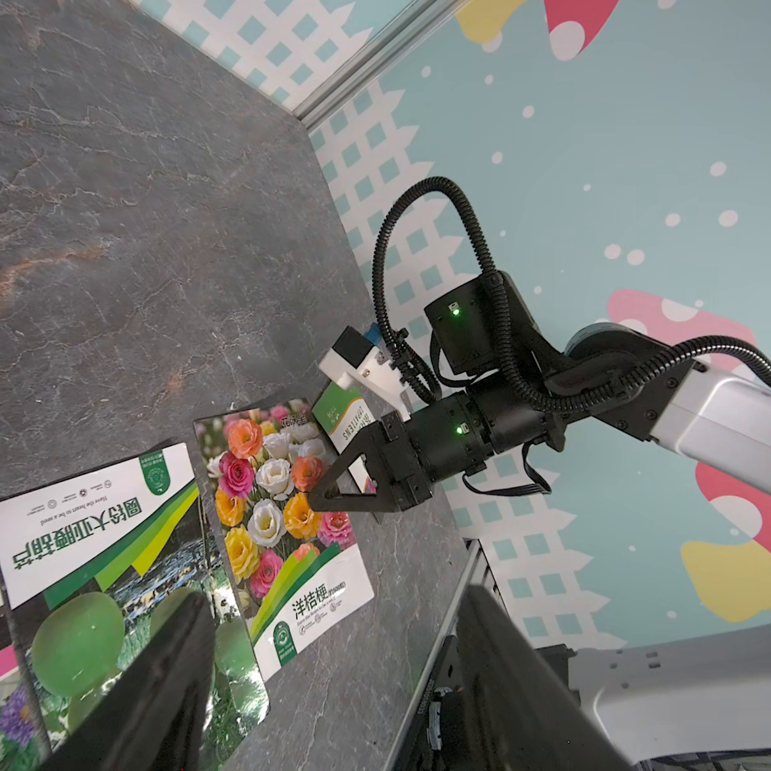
Work out how far the gripper fingertips are from the green tag located at (154, 461). [cm] Just the number.
=> 21.7
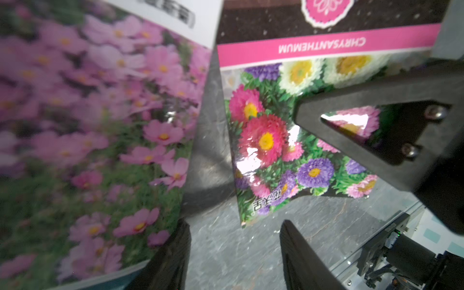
Work out how far the gripper fingertips are from the chrysanthemum seed packet located at (313, 47). [cm] Just the number.
=> 10.3
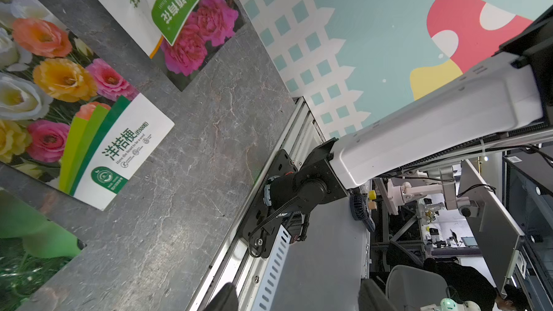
Work out how far the gripper fingertips are from the green tag located at (106, 177). [cm] Just the number.
=> 21.2
